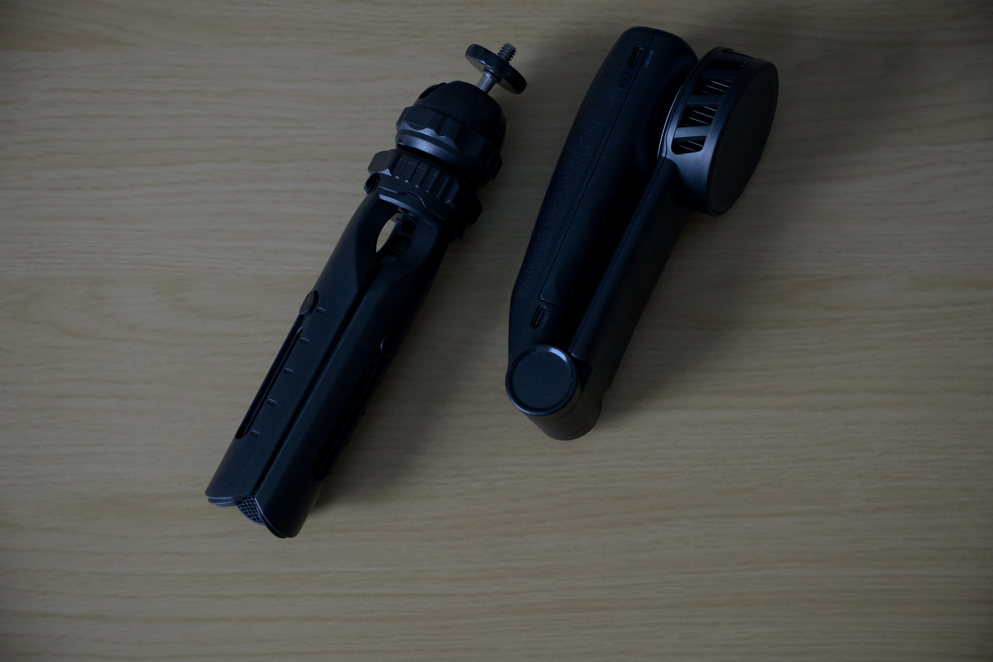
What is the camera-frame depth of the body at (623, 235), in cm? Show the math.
Edges: (721, 46), (532, 423)
Real span across the line of sight ≈ 16.9 cm
Span in the image = √((721 - 532)² + (423 - 46)²) = 422 px
Focal length ≈ 1400 px
Depth = focal length · real span / span in the image = 1400 · 16.9 / 422 = 56.1 cm
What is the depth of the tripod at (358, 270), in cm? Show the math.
Edges: (507, 43), (265, 528)
Real span across the line of sight ≈ 21.6 cm
Span in the image = √((507 - 265)² + (528 - 43)²) = 542 px
Depth = focal length · real span / span in the image = 1400 · 21.6 / 542 = 55.8 cm
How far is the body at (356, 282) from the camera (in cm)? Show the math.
Edges: (476, 88), (256, 521)
Real span across the line of sight ≈ 19.3 cm
Span in the image = √((476 - 256)² + (521 - 88)²) = 486 px
Depth = focal length · real span / span in the image = 1400 · 19.3 / 486 = 55.6 cm
